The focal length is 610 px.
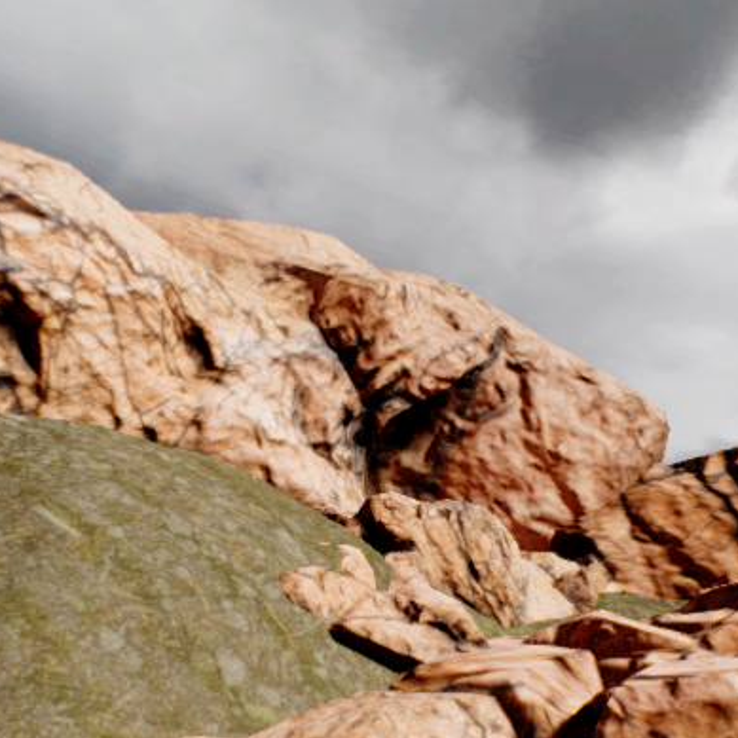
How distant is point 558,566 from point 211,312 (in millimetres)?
24481

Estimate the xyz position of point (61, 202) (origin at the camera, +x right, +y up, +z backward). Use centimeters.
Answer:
(-1357, 717, -2856)

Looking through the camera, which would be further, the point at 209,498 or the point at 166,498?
the point at 209,498

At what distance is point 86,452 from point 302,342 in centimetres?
1806

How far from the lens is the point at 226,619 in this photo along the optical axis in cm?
1659

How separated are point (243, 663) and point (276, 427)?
18976mm

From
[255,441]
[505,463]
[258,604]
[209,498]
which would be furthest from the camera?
[505,463]

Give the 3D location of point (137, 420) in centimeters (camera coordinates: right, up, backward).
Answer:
(-1097, -258, -2911)

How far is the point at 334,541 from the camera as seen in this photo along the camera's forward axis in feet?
83.9

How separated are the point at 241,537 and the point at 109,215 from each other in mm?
18851

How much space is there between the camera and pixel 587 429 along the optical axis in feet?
139

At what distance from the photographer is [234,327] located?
35862 millimetres

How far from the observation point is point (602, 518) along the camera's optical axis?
39.2 meters

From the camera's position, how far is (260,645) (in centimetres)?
1624

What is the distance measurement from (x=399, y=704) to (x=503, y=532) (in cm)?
1872

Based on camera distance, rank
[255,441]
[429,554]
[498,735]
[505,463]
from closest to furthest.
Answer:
1. [498,735]
2. [429,554]
3. [255,441]
4. [505,463]

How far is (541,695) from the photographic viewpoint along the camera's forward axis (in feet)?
48.3

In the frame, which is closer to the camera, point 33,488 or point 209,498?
point 33,488

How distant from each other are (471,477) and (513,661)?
23548 millimetres

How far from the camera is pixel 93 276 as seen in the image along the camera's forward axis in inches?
1118

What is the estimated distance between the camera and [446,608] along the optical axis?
2089cm

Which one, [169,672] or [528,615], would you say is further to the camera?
[528,615]

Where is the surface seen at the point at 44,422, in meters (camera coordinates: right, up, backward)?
(-13.38, -2.33, -25.41)
